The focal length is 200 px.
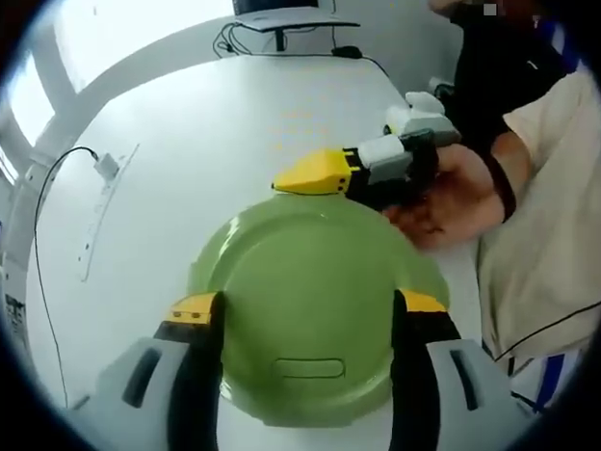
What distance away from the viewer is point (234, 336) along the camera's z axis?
4.24 inches

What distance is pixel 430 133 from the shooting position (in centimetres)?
12.4

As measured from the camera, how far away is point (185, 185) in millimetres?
247

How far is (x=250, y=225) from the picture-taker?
131mm

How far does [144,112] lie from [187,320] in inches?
22.81

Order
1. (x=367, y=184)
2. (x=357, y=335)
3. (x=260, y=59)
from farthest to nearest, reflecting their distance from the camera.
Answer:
(x=260, y=59), (x=367, y=184), (x=357, y=335)

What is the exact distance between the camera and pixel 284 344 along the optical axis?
0.347 feet

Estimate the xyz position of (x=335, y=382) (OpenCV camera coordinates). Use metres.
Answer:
(0.020, 0.095, 0.094)

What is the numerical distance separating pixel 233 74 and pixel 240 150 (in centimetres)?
32.7

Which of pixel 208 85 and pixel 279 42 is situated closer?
pixel 208 85

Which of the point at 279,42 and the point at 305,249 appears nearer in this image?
the point at 305,249

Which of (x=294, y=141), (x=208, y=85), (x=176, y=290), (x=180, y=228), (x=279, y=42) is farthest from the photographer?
(x=279, y=42)

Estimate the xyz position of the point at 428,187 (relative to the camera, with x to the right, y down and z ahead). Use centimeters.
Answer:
(11.0, -3.1, 14.9)

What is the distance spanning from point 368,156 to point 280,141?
185 mm

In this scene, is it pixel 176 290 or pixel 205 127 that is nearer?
pixel 176 290

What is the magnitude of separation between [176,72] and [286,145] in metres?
0.660

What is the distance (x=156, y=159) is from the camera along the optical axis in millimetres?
274

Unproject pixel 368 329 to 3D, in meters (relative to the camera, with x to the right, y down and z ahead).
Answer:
(0.040, 0.062, 0.106)

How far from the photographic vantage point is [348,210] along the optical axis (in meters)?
0.135

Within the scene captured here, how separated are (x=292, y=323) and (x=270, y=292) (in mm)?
23

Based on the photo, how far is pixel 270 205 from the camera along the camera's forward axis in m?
0.138

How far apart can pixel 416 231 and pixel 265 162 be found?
20.1 centimetres

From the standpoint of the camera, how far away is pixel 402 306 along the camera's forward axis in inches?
3.77
